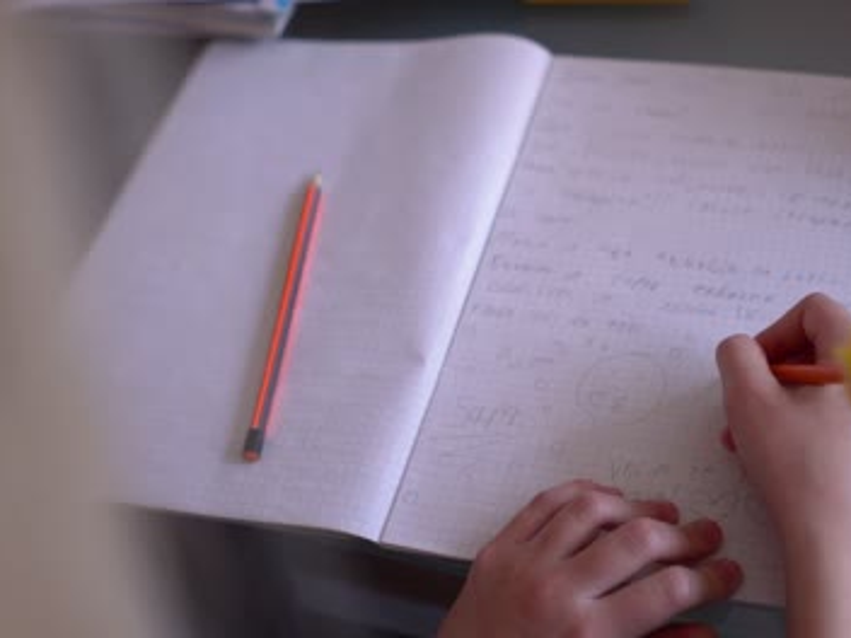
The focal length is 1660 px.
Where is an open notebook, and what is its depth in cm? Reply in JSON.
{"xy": [489, 276], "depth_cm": 79.9}
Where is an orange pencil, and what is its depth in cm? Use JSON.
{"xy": [284, 322], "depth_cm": 79.4}
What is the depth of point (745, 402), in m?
0.699
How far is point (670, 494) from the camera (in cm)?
71.5
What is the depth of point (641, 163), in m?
0.828
